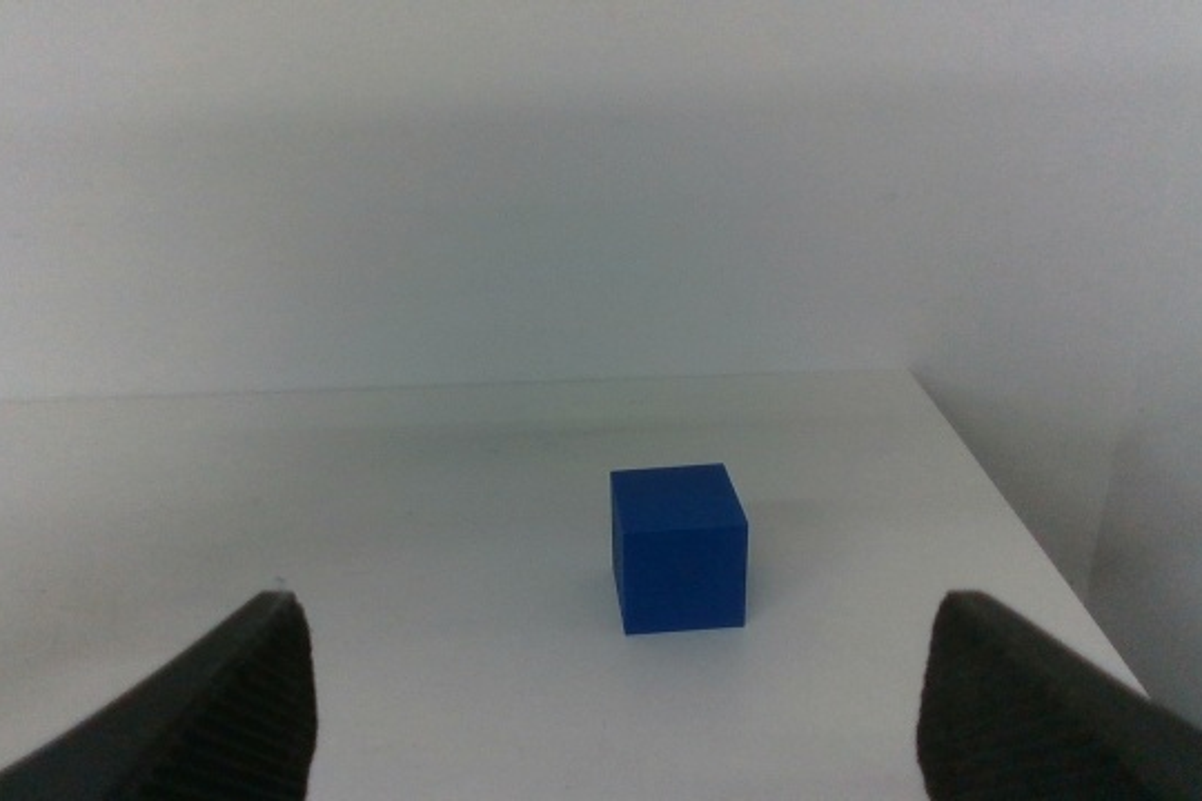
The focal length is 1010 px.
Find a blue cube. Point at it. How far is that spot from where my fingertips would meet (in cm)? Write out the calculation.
Where the fingertips would meet: pixel (622, 666), depth ≈ 11.9 cm
Blue cube: pixel (677, 548), depth ≈ 39.5 cm
Forward = object depth − fingertip depth = 39.5 − 11.9 = 27.6 cm
Right of the fingertips ≈ 3.7 cm
Down from the fingertips ≈ 2.7 cm
Straight-line distance = √(forward² + right² + down²) = √(27.6² + 3.7² + 2.7²) = 28.0 cm
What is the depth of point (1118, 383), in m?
0.673
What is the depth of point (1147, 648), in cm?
65.3
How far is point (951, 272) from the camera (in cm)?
63.9
